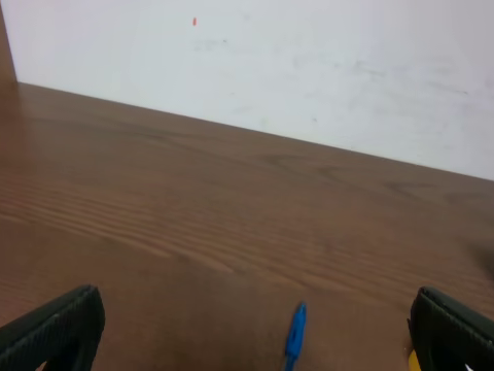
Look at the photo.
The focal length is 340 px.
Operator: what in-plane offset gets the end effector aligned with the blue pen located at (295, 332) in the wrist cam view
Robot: Translate 3.5 centimeters to the right and 15.6 centimeters down.
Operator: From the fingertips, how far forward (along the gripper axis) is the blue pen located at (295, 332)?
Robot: 12.2 centimeters more.
